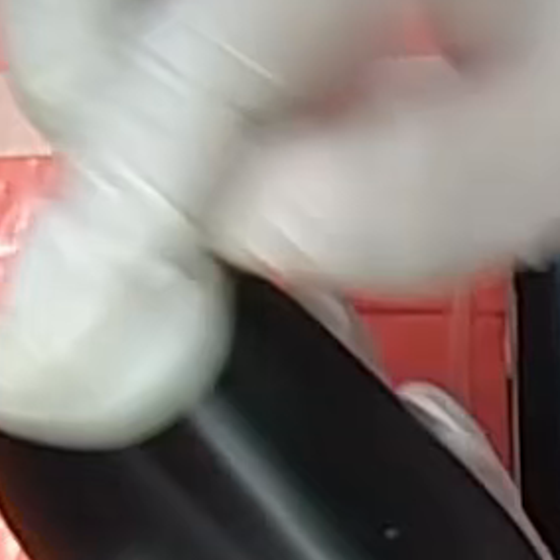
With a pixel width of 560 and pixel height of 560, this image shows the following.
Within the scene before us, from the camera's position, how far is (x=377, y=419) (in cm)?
16.7

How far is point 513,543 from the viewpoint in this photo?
0.545 feet

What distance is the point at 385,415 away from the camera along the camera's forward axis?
0.550ft

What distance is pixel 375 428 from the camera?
166mm
